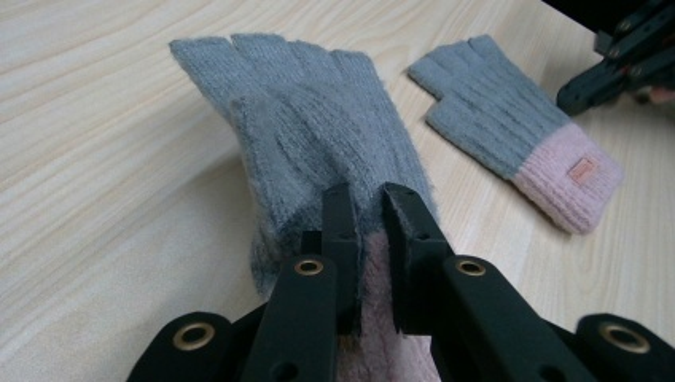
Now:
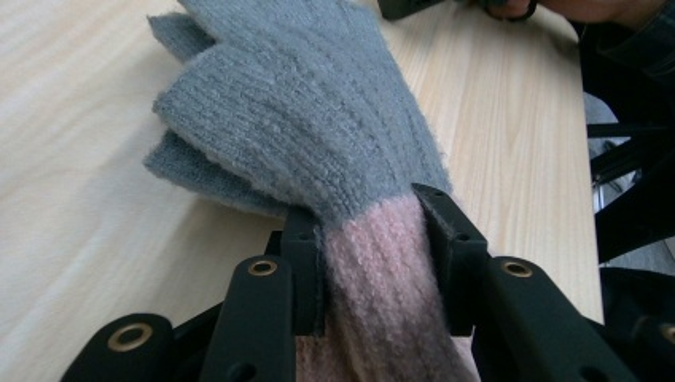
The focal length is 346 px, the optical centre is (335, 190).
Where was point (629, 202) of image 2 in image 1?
out of view
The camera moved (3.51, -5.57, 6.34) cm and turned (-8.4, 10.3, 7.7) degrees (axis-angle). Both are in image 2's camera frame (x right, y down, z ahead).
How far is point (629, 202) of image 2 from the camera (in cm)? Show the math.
Match in image 1: out of view, so can't triangulate
Depth by eye ≈ 37.3 cm
